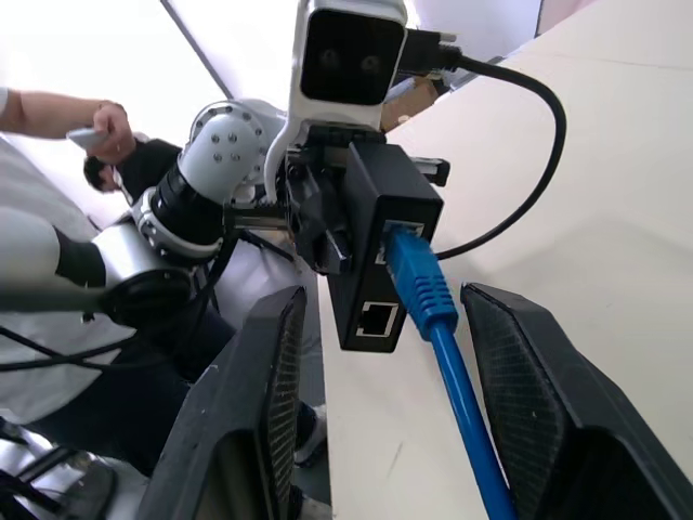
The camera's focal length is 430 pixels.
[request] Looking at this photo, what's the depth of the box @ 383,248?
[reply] 134 millimetres, roughly.
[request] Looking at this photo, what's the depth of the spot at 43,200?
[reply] The depth is 761 millimetres.
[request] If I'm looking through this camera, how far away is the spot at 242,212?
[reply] Around 198 millimetres.
